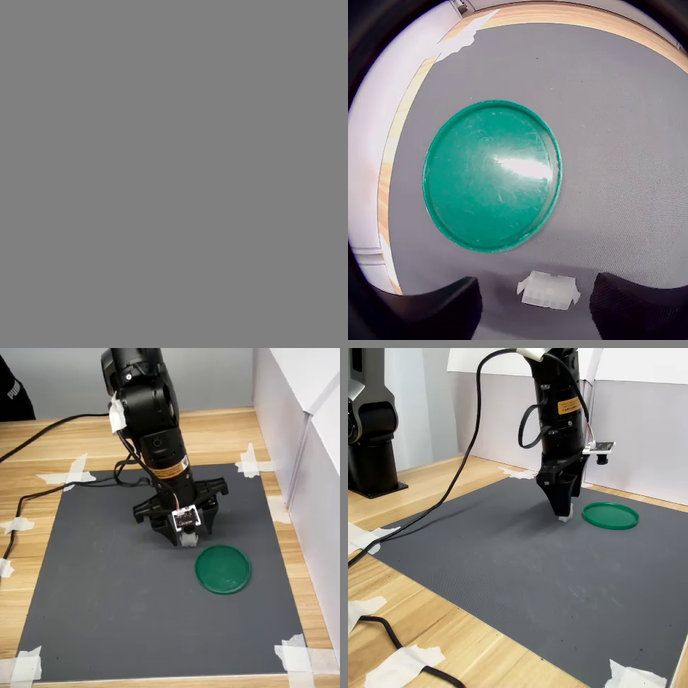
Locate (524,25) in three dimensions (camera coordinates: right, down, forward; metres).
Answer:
(0.001, -0.138, 0.132)

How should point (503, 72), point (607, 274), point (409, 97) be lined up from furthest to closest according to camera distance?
point (409, 97)
point (503, 72)
point (607, 274)

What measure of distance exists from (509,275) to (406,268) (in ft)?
0.341

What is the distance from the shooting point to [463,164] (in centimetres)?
11.2

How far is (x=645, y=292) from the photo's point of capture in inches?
1.54

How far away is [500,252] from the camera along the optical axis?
0.101 m

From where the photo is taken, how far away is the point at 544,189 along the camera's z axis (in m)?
0.099

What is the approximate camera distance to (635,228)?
85mm

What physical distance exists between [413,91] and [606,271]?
0.216 meters

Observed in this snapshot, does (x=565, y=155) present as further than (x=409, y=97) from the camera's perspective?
No

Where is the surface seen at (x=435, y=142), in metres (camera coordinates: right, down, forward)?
(-0.055, -0.019, 0.118)

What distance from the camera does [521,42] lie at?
126 mm

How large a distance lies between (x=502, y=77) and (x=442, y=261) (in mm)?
130

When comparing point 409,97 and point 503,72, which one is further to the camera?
point 409,97

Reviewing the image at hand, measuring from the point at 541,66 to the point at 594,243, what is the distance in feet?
0.372

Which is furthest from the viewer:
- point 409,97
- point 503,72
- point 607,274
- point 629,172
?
point 409,97

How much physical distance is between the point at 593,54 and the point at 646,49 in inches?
2.73

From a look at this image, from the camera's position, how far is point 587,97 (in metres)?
0.104

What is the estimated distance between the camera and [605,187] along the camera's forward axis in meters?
0.094

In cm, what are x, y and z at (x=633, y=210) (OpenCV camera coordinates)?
(5.9, 2.1, 8.7)

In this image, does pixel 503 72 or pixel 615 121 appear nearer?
pixel 615 121

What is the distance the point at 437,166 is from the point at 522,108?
0.063 meters

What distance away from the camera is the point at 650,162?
8.9cm
